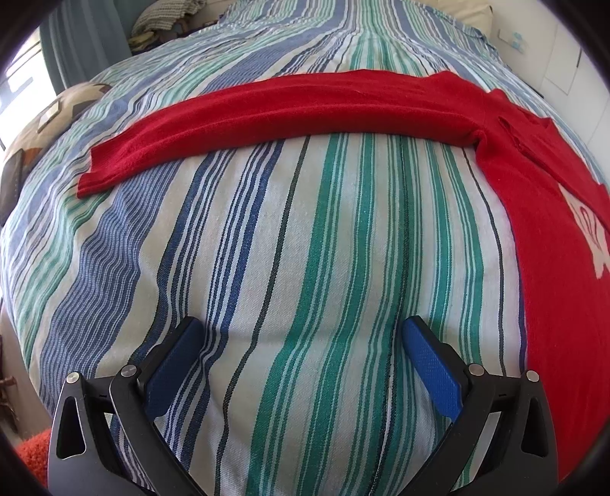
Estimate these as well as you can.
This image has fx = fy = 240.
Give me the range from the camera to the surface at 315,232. 9.8 centimeters
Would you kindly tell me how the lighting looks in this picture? The scene is well lit, with bright light coming from the left side.
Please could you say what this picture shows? It shows a gripper held over a striped bed with a red long-sleeved garment laid across it.
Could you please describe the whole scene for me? A red long-sleeved garment with a pale printed design lies spread out on a bed covered in blue, green and white striped fabric. Two dark gripper fingers with blue pads reach in from the bottom of the view. Pale furniture and a grey-blue curtain can be seen in the background.
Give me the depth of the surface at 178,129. 13.1 centimeters
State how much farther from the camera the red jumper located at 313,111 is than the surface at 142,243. 3.3 centimeters
